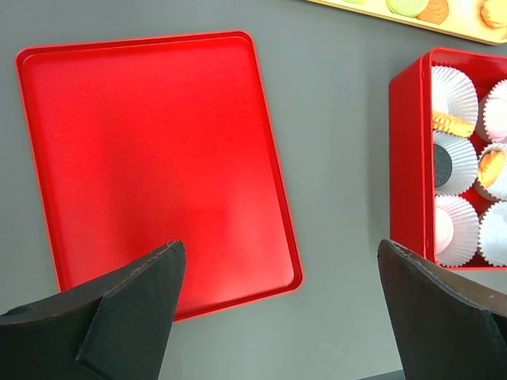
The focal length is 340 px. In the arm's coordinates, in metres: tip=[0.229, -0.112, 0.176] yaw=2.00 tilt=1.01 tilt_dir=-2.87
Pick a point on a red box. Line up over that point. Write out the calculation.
Red box: at (407, 163)
Going straight down, the gripper lands at: (240, 248)
Offset right in the picture ≈ 0.153 m
Offset up in the picture ≈ 0.080 m
Picture right, in the arm's axes = (cos(yaw), sin(yaw)) = (cos(2.00), sin(2.00)) = (-0.416, 0.909)
Picture up, in the arm's axes = (-sin(yaw), cos(yaw)) = (-0.909, -0.416)
Move = offset right * picture right + offset up * picture up = 0.153 * (-0.416, 0.909) + 0.080 * (-0.909, -0.416) = (-0.136, 0.106) m
Goal = tip + move = (0.229, -0.112) + (-0.136, 0.106) = (0.093, -0.006) m
Length of the move = sqrt((-0.136)^2 + 0.106^2) = 0.172 m
Lined up before the move (within 0.02 m)? 0.172 >= 0.02, so no
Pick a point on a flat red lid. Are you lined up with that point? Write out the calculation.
Flat red lid: at (155, 163)
Going straight down, the gripper lands at: (240, 248)
Offset right in the picture ≈ -0.078 m
Offset up in the picture ≈ 0.075 m
Picture right, in the arm's axes = (cos(yaw), sin(yaw)) = (cos(2.00), sin(2.00)) = (-0.416, 0.909)
Picture up, in the arm's axes = (-sin(yaw), cos(yaw)) = (-0.909, -0.416)
Move = offset right * picture right + offset up * picture up = -0.078 * (-0.416, 0.909) + 0.075 * (-0.909, -0.416) = (-0.036, -0.102) m
Goal = tip + move = (0.229, -0.112) + (-0.036, -0.102) = (0.193, -0.214) m
Length of the move = sqrt((-0.036)^2 + (-0.102)^2) = 0.108 m
Lined up (within 0.02 m)? 0.108 >= 0.02, so no
